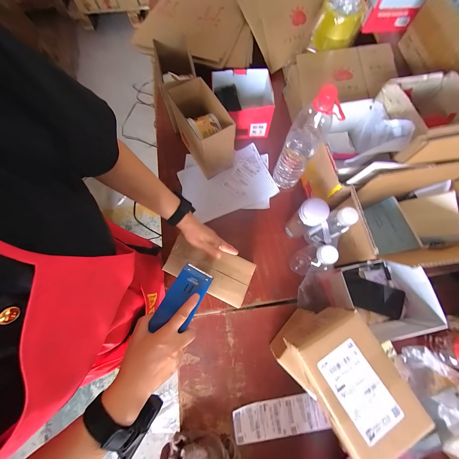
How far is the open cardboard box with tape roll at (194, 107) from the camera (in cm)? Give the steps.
Edge pixels: (179, 83), (228, 168)
True size ≈ 30.5 cm
Apparent size = √((228 - 179)² + (168 - 83)²) = 98 px
Focal length ≈ 190 px
Distance from the camera = focal length × true size / apparent size = 190 × 30.5 / 98 = 59.1 cm
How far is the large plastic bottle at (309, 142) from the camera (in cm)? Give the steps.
Edge pixels: (338, 92), (273, 179)
True size ≈ 29.0 cm
Apparent size = √((338 - 273)² + (179 - 92)²) = 109 px
Distance from the camera = focal length × true size / apparent size = 190 × 29.0 / 109 = 50.6 cm
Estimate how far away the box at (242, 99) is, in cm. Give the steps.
Edge pixels: (242, 69), (242, 139)
True size ≈ 24.0 cm
Apparent size = 139 - 69 = 70 px
Distance from the camera = focal length × true size / apparent size = 190 × 24.0 / 70 = 65.1 cm
